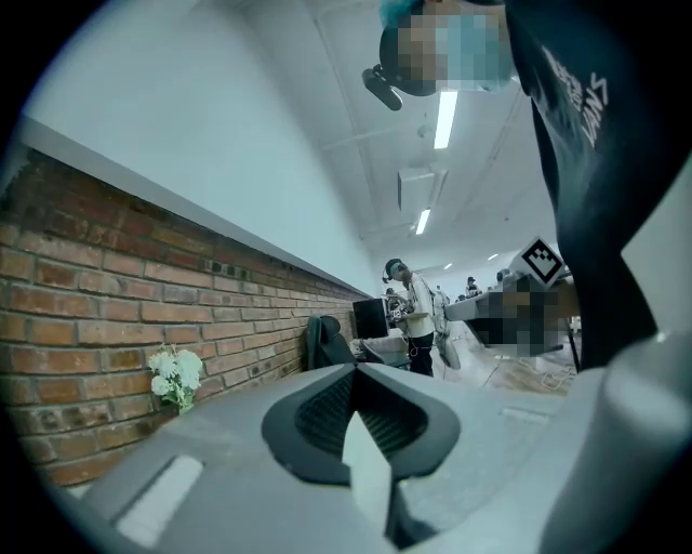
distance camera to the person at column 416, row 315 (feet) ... 4.5
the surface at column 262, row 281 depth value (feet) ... 2.5
